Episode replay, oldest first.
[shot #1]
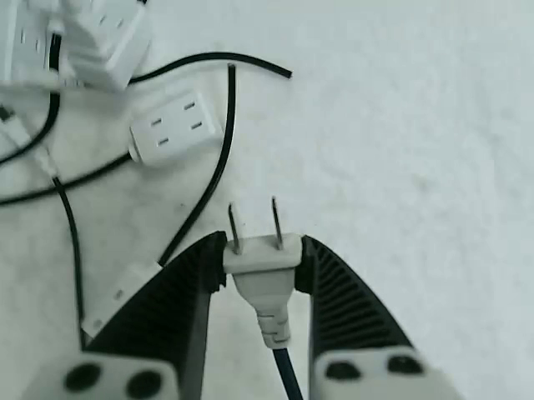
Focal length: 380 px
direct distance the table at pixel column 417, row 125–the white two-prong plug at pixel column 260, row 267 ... 14 centimeters
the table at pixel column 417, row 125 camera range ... 22 centimeters
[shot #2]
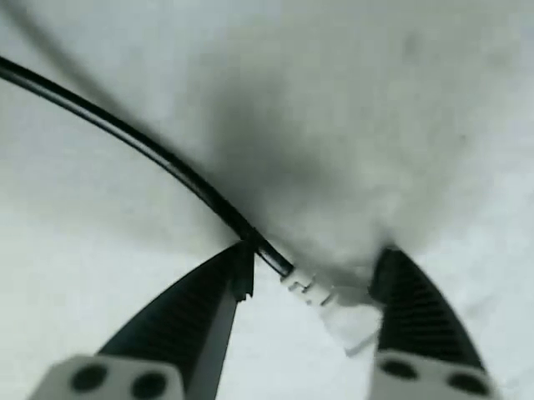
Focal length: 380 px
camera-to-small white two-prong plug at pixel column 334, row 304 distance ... 13 centimeters
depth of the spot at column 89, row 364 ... 7 centimeters
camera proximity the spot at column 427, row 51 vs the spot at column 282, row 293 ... the spot at column 427, row 51
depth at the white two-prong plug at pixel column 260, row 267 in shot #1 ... 12 centimeters
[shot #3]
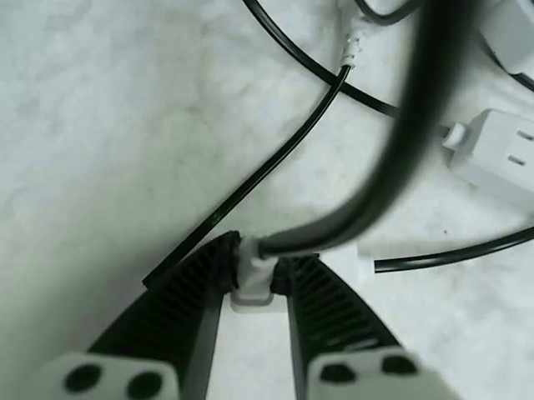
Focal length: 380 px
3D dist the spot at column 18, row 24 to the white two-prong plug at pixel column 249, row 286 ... 14 centimeters
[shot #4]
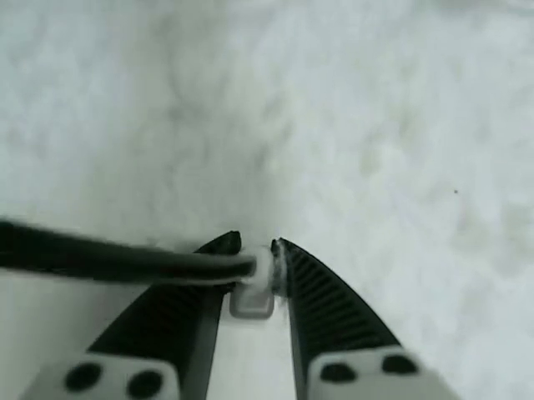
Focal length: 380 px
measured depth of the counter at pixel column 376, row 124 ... 15 centimeters
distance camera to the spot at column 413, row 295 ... 15 centimeters
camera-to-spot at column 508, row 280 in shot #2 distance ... 12 centimeters
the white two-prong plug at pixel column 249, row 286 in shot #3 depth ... 13 centimeters
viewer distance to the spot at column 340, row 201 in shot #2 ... 11 centimeters
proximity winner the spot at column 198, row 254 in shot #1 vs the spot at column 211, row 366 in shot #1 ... the spot at column 198, row 254 in shot #1
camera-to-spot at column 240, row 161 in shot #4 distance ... 16 centimeters
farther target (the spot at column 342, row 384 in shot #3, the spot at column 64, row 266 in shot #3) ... the spot at column 64, row 266 in shot #3
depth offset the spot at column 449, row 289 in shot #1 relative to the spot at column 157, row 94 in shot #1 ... -3 centimeters
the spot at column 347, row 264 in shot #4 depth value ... 15 centimeters
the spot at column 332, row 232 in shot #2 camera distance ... 12 centimeters
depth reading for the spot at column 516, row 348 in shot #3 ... 14 centimeters
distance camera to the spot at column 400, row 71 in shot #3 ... 15 centimeters
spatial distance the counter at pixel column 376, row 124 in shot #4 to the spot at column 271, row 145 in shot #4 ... 4 centimeters
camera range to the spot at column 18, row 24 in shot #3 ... 15 centimeters
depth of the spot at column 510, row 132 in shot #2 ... 10 centimeters
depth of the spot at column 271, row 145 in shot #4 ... 16 centimeters
